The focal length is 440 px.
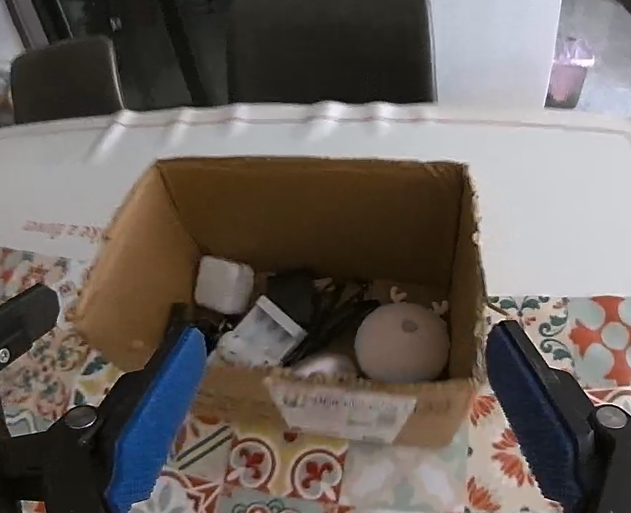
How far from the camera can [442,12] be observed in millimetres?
1175

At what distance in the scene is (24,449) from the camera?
0.075m

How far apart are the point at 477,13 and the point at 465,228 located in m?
1.218

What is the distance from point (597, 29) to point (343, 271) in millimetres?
2816

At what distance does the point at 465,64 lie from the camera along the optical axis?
130.2cm

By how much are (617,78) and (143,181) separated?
235.9cm

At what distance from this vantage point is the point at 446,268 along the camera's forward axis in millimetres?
347

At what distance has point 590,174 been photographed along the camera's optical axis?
0.438 metres

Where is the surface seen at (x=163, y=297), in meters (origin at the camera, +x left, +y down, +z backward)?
(0.123, 0.035, -0.341)

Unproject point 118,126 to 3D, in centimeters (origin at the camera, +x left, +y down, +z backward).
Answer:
(32.8, -20.5, -64.9)

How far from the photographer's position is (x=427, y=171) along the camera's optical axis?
27.1 centimetres

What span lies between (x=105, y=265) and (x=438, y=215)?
0.231 m

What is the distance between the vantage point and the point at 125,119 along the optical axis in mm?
656

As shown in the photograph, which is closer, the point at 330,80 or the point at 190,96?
the point at 330,80

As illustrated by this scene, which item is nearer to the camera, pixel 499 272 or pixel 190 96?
pixel 499 272

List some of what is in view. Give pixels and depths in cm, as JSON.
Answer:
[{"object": "white cube", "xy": [224, 284], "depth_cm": 37.3}, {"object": "white charger-like case", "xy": [267, 327], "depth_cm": 34.4}, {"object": "open cardboard box", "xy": [281, 213], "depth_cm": 33.2}]

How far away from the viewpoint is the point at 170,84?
1.744 meters

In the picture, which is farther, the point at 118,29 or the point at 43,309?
the point at 118,29
